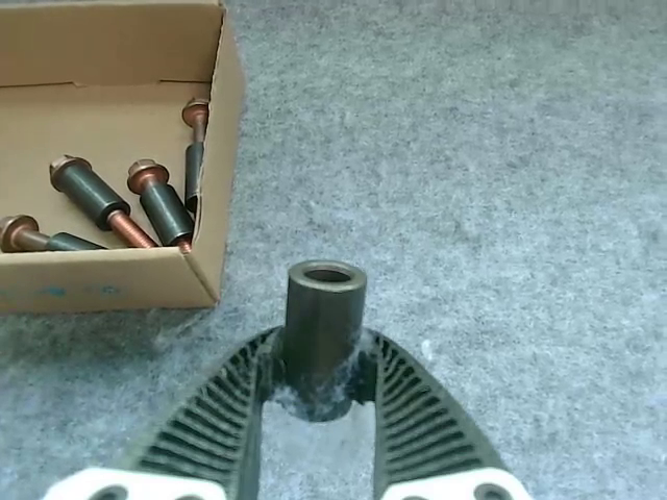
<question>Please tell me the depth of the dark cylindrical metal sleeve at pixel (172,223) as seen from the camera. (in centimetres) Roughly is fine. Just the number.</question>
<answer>22</answer>
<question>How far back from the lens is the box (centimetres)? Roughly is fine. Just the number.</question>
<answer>28</answer>
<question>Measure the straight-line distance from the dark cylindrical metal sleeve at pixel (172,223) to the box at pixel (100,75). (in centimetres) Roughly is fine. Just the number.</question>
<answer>13</answer>
